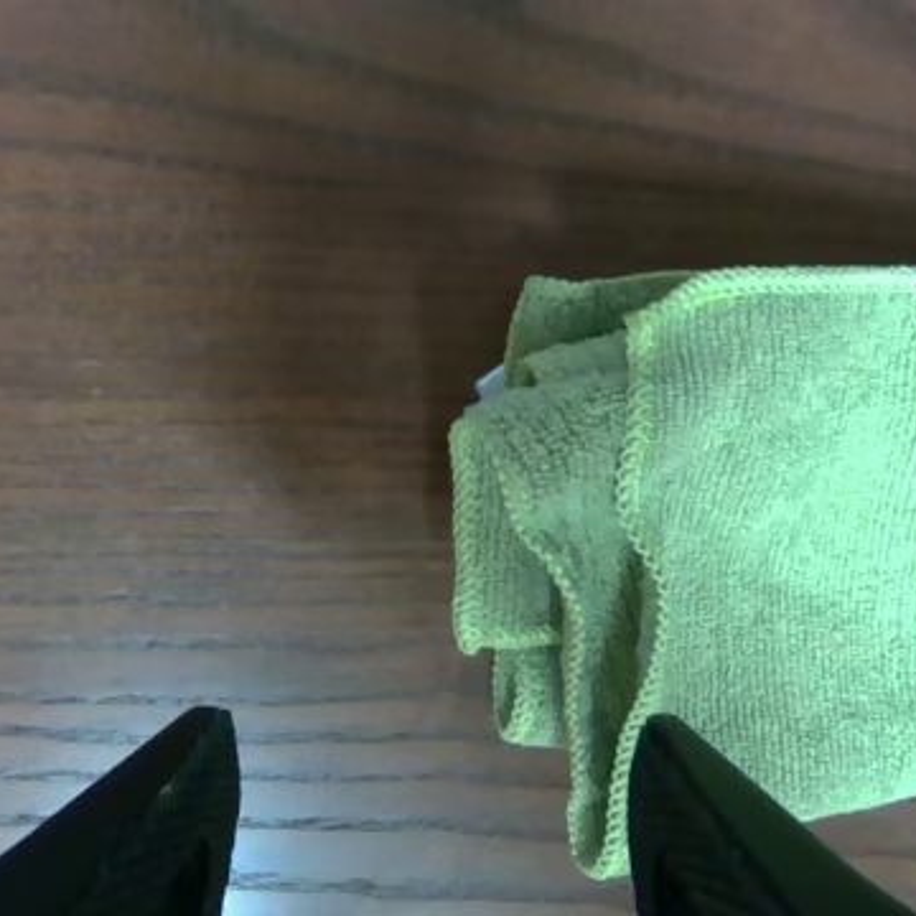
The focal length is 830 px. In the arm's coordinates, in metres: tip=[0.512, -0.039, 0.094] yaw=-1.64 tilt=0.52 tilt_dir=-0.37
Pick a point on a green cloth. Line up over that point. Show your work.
Green cloth: pixel (797, 461)
Going straight down, the gripper lands at: (353, 619)
Gap right in the picture: about 0.086 m
Gap up in the picture: about 0.036 m
Picture right, in the arm's axes = (cos(yaw), sin(yaw)) = (cos(-1.64), sin(-1.64)) = (-0.069, -0.998)
Picture up, in the arm's axes = (-sin(yaw), cos(yaw)) = (0.998, -0.069)
Move = gap right * picture right + gap up * picture up = 0.086 * (-0.069, -0.998) + 0.036 * (0.998, -0.069) = (0.030, -0.088) m
Target = tip + move = (0.512, -0.039) + (0.030, -0.088) = (0.542, -0.127) m
Distance to move = sqrt(0.030^2 + (-0.088)^2) = 0.093 m
Lined up before the move (within 0.02 m)? 0.093 >= 0.02, so no
